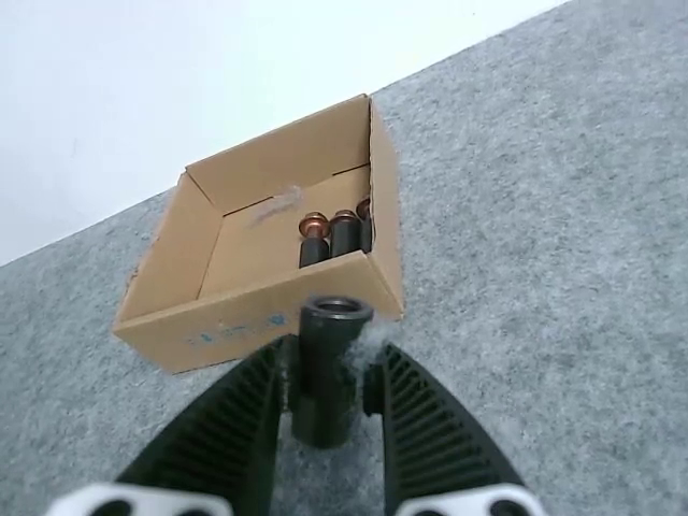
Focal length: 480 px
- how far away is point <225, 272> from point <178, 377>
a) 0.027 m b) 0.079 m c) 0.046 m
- b
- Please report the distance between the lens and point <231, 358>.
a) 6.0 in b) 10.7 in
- b
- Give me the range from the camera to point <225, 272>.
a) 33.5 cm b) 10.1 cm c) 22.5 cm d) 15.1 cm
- a
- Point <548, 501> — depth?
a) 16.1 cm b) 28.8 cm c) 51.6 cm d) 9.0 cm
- a
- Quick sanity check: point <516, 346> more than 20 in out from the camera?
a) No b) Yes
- a
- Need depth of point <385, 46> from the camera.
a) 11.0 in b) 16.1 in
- b
